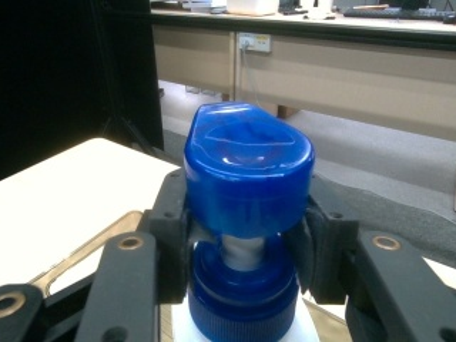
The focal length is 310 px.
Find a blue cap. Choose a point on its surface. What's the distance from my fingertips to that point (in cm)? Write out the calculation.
Where the fingertips would meet: at (235, 189), depth ~ 11.2 cm
Blue cap: at (254, 201), depth ~ 7.3 cm
Ahead = object depth - fingertip depth = 7.3 - 11.2 = -3.9 cm
Right of the fingertips ~ 0.1 cm
Down from the fingertips ~ 0.1 cm
Distance = sqrt(ahead**2 + right**2 + down**2) = sqrt((-3.9)**2 + 0.1**2 + 0.1**2) = 3.9 cm
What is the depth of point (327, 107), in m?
1.47
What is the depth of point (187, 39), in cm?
175.7
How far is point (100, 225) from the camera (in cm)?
45.0
